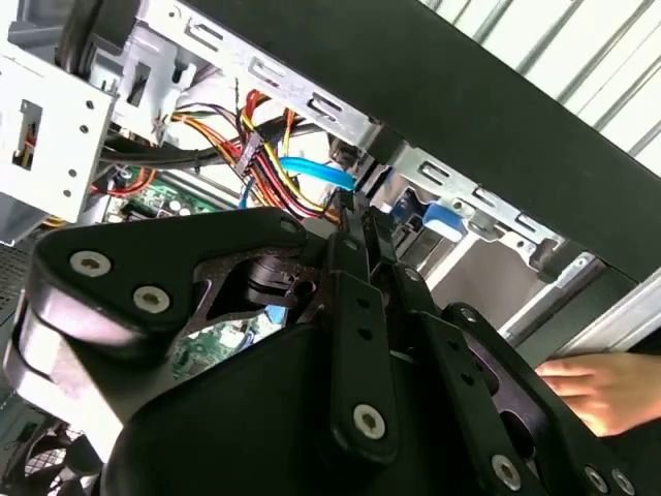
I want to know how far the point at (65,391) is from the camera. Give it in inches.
2.7 inches
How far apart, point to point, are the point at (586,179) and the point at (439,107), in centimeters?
6.3 centimeters
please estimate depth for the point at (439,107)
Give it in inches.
5.4 inches
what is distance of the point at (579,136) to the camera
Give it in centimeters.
14.1 centimeters
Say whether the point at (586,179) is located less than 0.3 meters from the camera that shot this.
yes
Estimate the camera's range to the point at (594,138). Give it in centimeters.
14.2 centimeters
